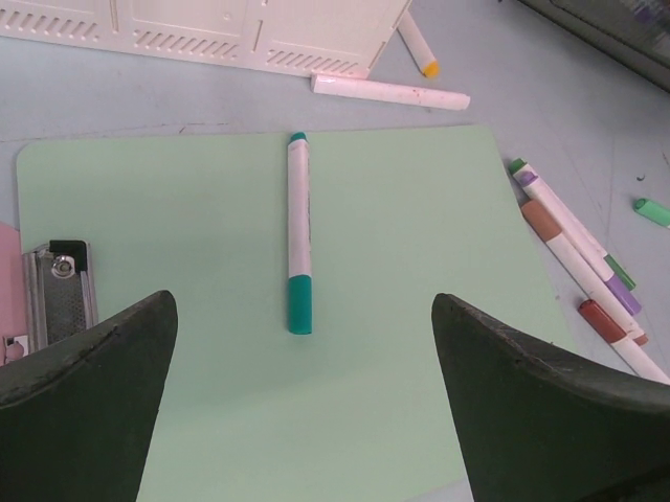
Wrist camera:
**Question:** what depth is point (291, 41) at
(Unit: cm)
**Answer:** The camera is 27.6 cm from point (291, 41).

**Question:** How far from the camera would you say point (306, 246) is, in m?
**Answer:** Point (306, 246) sits about 0.250 m away.

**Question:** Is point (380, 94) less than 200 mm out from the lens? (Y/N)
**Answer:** N

